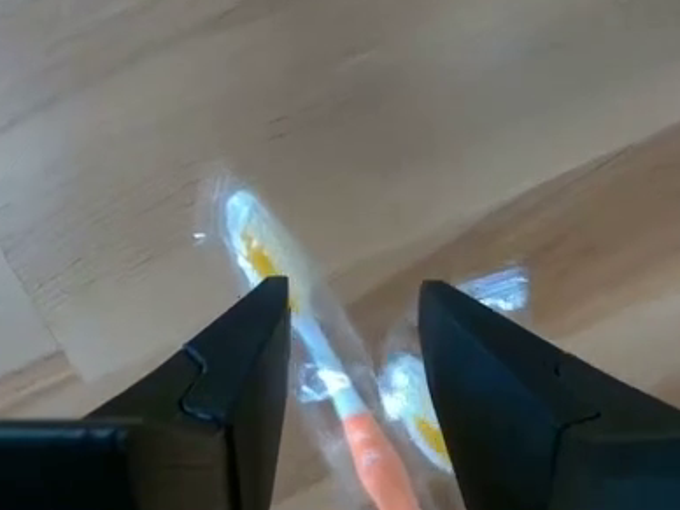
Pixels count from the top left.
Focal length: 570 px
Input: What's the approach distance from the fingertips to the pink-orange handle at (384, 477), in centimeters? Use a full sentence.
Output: Moving straight along its axis, the tool tip reaches the level of the pink-orange handle at (384, 477) after 2.6 cm.
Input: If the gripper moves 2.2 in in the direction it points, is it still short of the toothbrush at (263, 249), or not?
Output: no
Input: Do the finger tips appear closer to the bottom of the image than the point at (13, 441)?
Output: No.
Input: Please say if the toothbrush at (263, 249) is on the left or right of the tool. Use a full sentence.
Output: Horizontally, the toothbrush at (263, 249) is offset from the gripper to the left.
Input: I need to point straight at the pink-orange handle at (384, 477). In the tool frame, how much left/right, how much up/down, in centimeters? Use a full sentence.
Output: To center the pink-orange handle at (384, 477) on the tool axis, the gripper moves 1.3 cm to the right and 6.8 cm down.
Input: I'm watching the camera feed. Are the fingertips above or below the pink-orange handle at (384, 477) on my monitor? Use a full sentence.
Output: In the picture, the fingertips are above the pink-orange handle at (384, 477).
